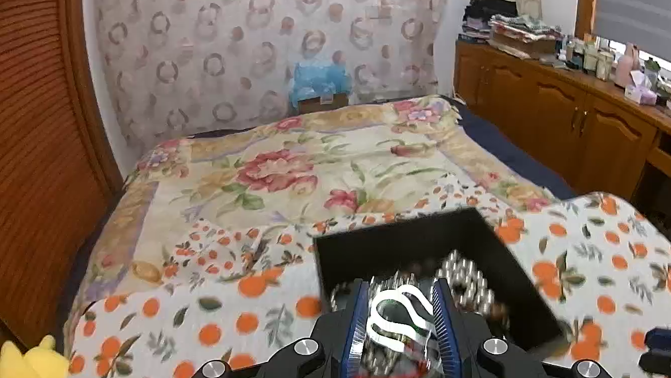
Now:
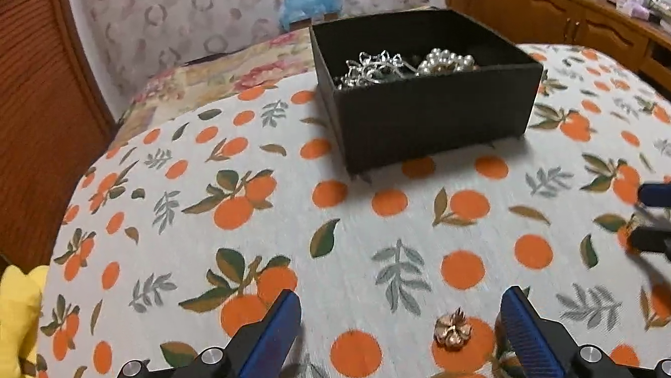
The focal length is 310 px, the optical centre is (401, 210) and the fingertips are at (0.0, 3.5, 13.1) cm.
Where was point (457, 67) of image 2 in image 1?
[478, 307]
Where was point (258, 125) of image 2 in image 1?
[263, 341]
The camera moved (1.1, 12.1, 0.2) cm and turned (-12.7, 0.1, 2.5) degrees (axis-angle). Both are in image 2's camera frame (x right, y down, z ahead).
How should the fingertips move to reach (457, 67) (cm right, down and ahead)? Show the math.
Match in image 1: (478, 307)
Lens distortion: too large to triangulate
Depth ≈ 19.8 cm
Right of the camera ≈ 3.9 cm
Down from the camera ≈ -10.0 cm
From the fingertips = (right, down, depth) - fingertips = (3.9, -10.0, 19.8) - (0.0, 3.5, 13.1) = (3.9, -13.5, 6.7) cm
Would the fingertips close on that exact spot? no
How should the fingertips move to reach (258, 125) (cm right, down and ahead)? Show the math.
Match in image 1: (263, 341)
Lens distortion: too large to triangulate
Depth ≈ 21.6 cm
Right of the camera ≈ -11.1 cm
Down from the camera ≈ -6.6 cm
From the fingertips = (right, down, depth) - fingertips = (-11.1, -6.6, 21.6) - (0.0, 3.5, 13.1) = (-11.1, -10.1, 8.5) cm
Would the fingertips close on that exact spot? no
